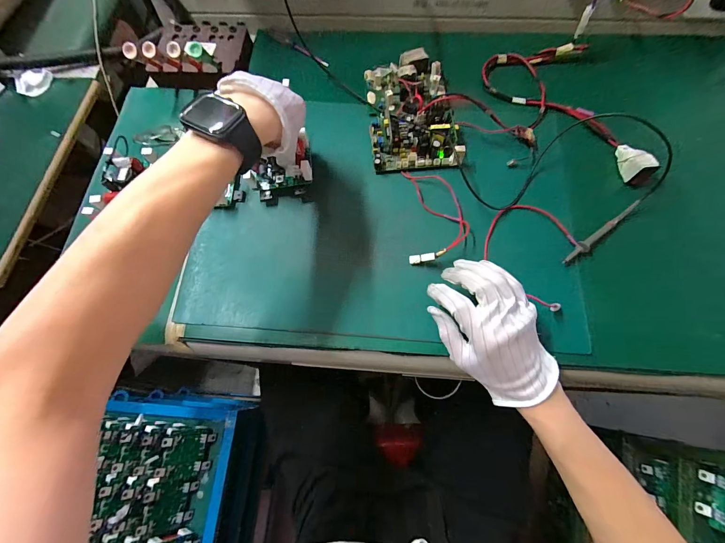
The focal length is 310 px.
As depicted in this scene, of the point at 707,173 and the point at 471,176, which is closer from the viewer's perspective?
the point at 471,176

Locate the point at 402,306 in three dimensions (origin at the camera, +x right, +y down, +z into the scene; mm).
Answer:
(50, 44, 391)

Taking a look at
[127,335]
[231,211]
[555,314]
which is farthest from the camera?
[231,211]

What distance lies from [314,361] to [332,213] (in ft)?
0.668

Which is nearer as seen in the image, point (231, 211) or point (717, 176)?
point (231, 211)

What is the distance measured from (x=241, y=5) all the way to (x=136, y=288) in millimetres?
554

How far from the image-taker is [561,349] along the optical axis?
36.1 cm

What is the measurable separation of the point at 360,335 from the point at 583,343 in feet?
0.846

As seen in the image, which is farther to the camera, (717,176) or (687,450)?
(717,176)

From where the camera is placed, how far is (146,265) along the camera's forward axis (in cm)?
21.3

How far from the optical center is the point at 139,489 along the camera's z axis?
1.829 ft

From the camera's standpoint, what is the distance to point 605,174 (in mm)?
446

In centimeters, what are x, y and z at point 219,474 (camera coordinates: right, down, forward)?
(-28.0, 39.7, 61.2)

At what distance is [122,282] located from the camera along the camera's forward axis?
0.200 meters

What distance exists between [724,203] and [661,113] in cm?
21.0

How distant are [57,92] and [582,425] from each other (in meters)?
0.956

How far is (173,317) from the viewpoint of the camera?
0.383 meters

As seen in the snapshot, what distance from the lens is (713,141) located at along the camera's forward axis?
575 millimetres

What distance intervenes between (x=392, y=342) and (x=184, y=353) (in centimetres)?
26.0

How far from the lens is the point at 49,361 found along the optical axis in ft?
0.573

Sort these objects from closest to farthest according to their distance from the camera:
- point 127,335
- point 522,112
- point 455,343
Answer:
point 127,335 → point 455,343 → point 522,112

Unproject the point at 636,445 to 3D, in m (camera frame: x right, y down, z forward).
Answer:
(0.531, 0.338, 0.606)

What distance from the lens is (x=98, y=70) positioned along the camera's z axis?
56.9cm
